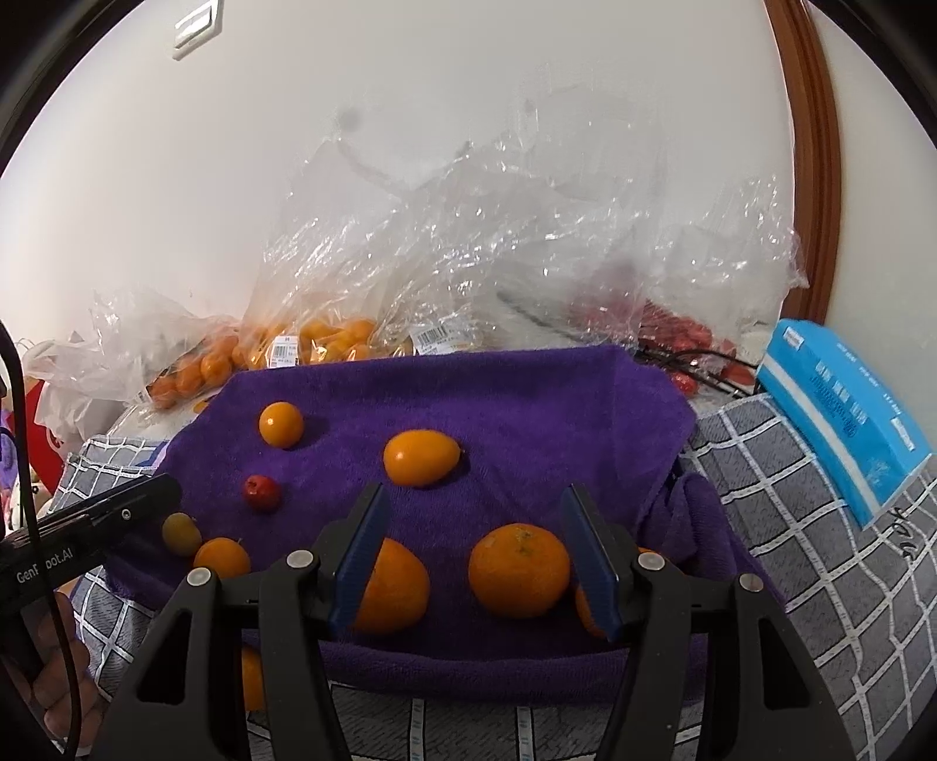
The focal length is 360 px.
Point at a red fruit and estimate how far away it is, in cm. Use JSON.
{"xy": [262, 492], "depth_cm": 18.4}
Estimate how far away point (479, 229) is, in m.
0.246
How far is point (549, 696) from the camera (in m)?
0.089
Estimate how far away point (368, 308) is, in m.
0.327
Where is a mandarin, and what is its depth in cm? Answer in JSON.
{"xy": [519, 569], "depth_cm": 12.6}
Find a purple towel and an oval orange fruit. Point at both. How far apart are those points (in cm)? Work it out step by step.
Purple towel: pixel (527, 398), depth ~ 25.1 cm
Oval orange fruit: pixel (420, 466), depth ~ 19.0 cm
Gap across the image ~ 7.5 cm
Depth gap = 25.1 - 19.0 = 6.1 cm
Straight-line distance = sqrt(gap across the image**2 + depth gap**2) = sqrt(7.5**2 + 6.1**2) = 9.7 cm
